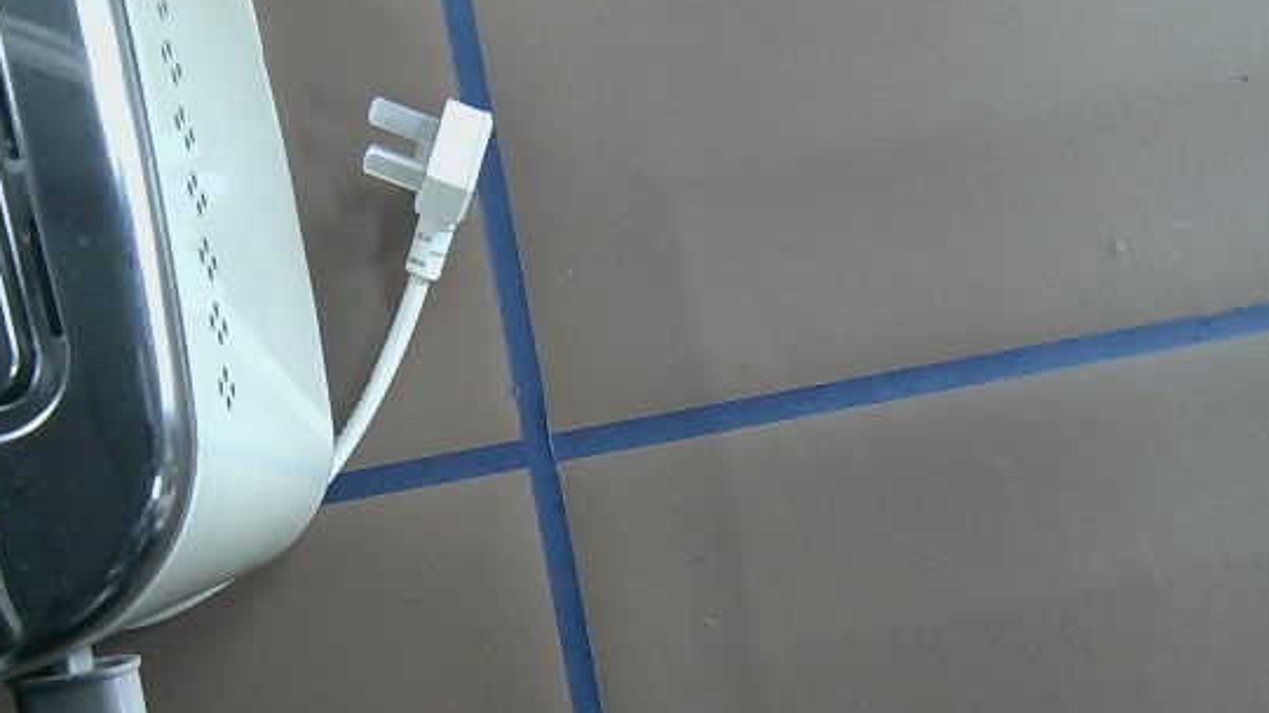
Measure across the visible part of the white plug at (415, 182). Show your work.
Actual span ≈ 3.4 cm
Endpoints: (365, 169), (469, 197)
Apparent span = sqrt((469 - 365)^2 + (197 - 169)^2) = 108 px
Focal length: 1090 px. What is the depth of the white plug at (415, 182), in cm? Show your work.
Distance = focal length * actual span / apparent span = 1090 * 3.4 / 108 = 34.3 cm
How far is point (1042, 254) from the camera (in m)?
0.37
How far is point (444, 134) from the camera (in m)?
0.33
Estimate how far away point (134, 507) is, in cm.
19.2
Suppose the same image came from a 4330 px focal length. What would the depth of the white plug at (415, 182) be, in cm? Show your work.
Distance = focal length * actual span / apparent span = 4330 * 3.4 / 108 = 136.3 cm
